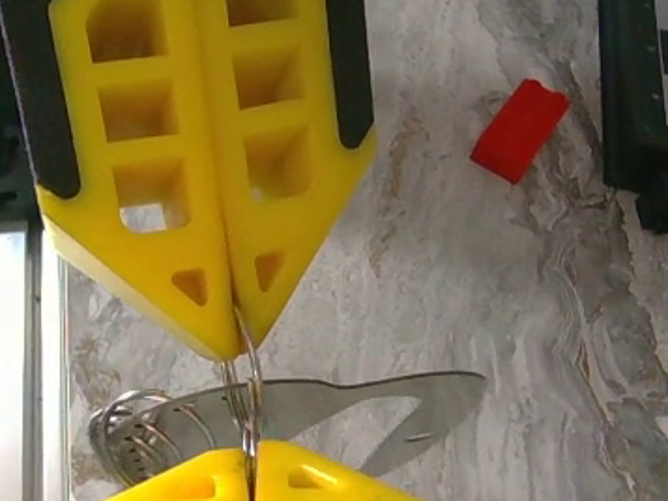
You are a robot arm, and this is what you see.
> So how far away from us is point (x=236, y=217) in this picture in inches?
About 4.1 inches.
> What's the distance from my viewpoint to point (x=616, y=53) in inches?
About 19.1 inches.
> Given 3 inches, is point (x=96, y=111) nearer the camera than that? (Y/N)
N.
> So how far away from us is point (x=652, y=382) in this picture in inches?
About 15.5 inches.
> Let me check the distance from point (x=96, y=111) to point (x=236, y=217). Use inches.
About 1.0 inches.
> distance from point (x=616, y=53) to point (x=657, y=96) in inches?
About 2.2 inches.
